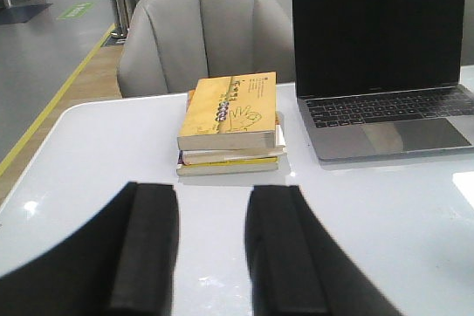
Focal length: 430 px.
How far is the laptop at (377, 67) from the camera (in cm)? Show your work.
Actual size ~ 29.5 cm
Edge pixels: (296, 76), (459, 59)
Apparent size = sqrt((459 - 296)**2 + (76 - 59)**2) = 164 px
Depth = focal length * actual size / apparent size = 430 * 29.5 / 164 = 77.3 cm
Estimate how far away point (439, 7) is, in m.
0.76
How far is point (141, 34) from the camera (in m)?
1.10
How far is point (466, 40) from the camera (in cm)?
105.1
